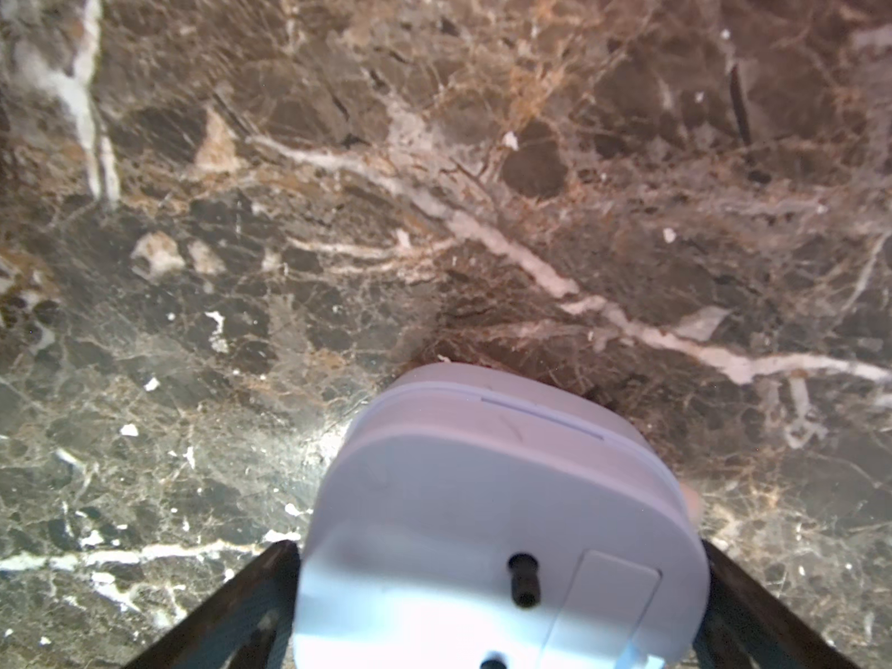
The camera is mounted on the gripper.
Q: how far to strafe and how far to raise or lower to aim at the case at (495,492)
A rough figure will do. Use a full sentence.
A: The gripper is lined up with the case at (495,492) once it moves 0 centimetres right and 3 centimetres up.
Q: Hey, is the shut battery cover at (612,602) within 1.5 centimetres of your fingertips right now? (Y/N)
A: N.
